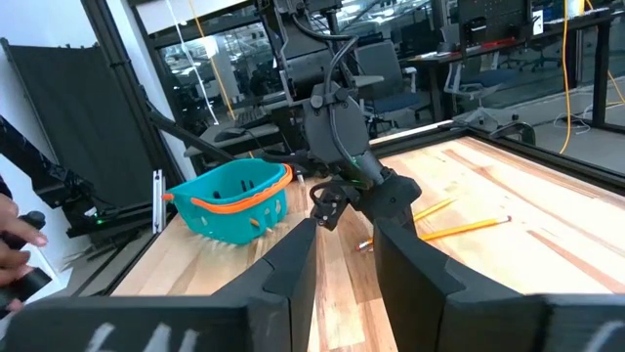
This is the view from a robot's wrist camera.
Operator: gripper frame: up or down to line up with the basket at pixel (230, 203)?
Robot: Shift down.
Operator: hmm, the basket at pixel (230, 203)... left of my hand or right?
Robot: Left, no doubt.
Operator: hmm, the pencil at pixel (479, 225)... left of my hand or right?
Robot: Right, no doubt.
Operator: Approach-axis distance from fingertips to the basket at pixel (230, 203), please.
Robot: Roughly 0.324 m.
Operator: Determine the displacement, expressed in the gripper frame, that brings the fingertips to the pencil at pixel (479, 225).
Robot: Move 0.201 m right, 0.150 m down and 0.269 m forward.
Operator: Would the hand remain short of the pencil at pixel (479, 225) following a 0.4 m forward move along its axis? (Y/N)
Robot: N
